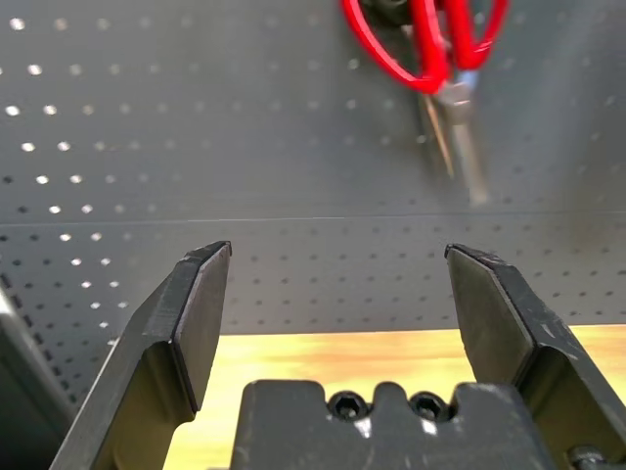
(1) Camera distance of pixel (194, 270), in mm?
Solution: approximately 101 millimeters
(2) Camera distance of pixel (44, 225), in mm?
Solution: approximately 286 millimeters
(3) Camera distance of pixel (125, 259), in mm?
Solution: approximately 304 millimeters
